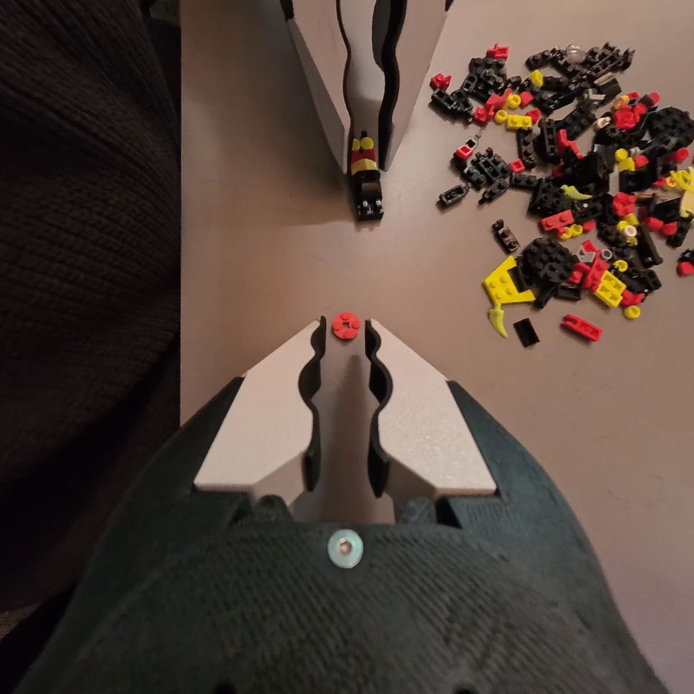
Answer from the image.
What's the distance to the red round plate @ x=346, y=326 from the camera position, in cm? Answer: Roughly 17.2 cm
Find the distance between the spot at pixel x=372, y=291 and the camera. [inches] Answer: Roughly 6.9 in
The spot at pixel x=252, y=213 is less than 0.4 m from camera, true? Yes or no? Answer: Yes
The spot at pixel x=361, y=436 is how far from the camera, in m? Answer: Roughly 0.164 m
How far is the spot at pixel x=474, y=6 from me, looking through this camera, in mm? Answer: Roughly 209 mm
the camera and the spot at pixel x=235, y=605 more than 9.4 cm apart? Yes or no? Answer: No
